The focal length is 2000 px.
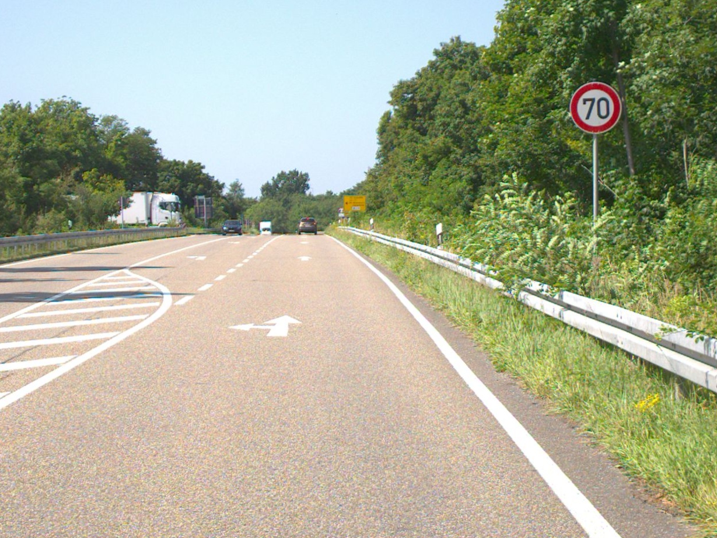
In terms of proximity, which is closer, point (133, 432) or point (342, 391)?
point (133, 432)

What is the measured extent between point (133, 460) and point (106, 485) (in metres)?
1.04

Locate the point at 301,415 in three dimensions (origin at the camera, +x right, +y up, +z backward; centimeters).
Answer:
(-43, -109, -1508)

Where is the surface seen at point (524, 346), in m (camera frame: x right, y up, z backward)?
(1.64, -0.76, -19.79)

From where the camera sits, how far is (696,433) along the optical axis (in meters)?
11.2

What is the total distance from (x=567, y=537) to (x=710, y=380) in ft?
9.81

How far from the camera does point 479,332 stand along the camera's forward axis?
83.3 ft

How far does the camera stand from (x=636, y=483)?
11.4m

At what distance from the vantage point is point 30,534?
942 cm

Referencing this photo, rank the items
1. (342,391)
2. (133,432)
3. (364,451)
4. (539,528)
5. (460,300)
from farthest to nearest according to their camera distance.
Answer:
(460,300), (342,391), (133,432), (364,451), (539,528)

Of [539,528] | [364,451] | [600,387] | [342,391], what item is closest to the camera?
[539,528]

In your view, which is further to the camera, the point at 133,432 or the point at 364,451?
the point at 133,432

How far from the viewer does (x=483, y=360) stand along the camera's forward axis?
68.0 ft

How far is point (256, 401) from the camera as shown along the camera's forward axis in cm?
1621

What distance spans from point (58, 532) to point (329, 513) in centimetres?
145

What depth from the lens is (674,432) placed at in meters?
11.3

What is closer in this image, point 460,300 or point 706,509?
point 706,509

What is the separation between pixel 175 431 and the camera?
13.9 metres

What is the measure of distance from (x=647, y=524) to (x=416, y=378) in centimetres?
876

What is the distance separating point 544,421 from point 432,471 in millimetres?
3010

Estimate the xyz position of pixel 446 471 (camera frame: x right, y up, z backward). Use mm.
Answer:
(520, -1189, -11832)

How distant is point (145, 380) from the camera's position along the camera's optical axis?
1802cm

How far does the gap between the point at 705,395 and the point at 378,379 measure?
553 centimetres
